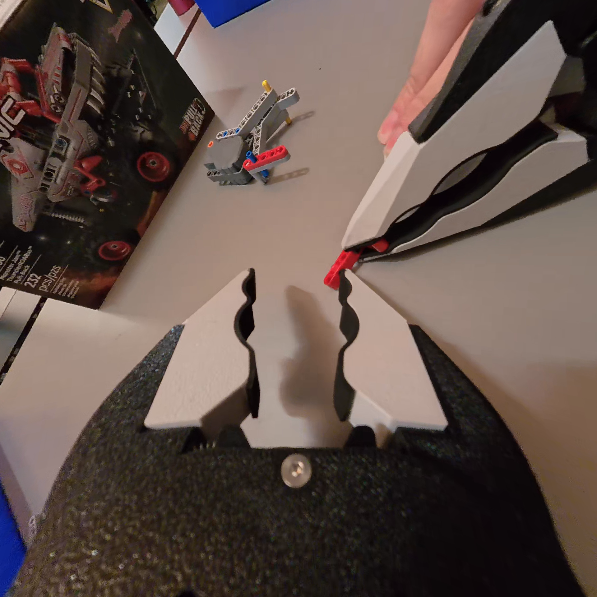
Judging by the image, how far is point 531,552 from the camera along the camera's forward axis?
0.043 metres

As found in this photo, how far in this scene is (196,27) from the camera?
42.1 cm

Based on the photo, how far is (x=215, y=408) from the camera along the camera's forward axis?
0.213 ft

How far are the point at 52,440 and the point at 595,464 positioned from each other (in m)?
0.368

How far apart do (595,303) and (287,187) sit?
193 mm

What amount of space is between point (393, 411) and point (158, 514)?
0.178 ft

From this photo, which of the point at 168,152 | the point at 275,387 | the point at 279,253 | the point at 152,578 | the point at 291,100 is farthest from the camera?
the point at 168,152

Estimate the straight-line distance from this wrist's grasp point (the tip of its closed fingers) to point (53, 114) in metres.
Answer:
0.237

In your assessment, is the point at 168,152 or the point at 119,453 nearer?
the point at 119,453

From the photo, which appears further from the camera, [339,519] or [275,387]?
[275,387]

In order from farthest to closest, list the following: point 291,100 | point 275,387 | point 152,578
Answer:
point 291,100 → point 275,387 → point 152,578

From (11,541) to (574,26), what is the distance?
42.5 cm

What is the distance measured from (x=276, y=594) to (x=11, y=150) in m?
0.301

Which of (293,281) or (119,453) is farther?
(293,281)

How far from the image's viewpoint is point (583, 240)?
115 mm

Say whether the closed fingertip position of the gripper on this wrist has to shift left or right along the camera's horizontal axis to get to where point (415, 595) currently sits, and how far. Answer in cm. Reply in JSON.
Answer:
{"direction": "right", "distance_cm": 1.7}

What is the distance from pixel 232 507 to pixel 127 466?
0.087 feet

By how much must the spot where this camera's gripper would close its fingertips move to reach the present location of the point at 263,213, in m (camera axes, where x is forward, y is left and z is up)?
(0.058, 0.030, 0.057)

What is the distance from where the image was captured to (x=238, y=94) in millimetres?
290

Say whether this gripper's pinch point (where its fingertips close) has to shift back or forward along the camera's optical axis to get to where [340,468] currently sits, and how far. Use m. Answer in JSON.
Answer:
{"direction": "back", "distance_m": 0.102}

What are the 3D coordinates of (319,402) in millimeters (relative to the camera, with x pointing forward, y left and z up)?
(141, -12, -58)

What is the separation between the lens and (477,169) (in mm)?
118

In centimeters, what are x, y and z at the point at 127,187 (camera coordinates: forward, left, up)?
(25.2, 17.2, 11.2)

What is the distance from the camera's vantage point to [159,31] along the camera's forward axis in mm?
501

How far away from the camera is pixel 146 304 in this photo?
237 millimetres

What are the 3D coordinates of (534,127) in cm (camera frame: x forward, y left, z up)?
(10.0, -9.4, 6.8)

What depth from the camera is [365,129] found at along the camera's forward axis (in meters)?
0.192
